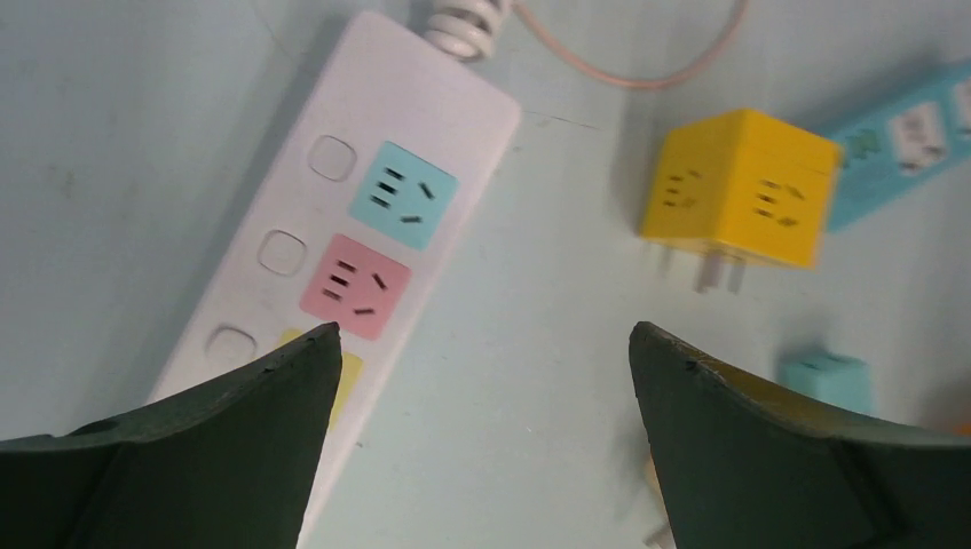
- If the arm slides the white power strip to the left in the image, does that move it toward or away from the small teal cube seen at column 827, row 378?
= away from
- Reading the image line by line, starting at the top like a page of text, which of the white power strip or the small teal cube seen at column 827, row 378 comes earlier?
= the white power strip
- A person stands opposite the camera, facing it. Is 'reach left from the white power strip' the right advice for getting the small teal cube seen at column 827, row 378?
= yes
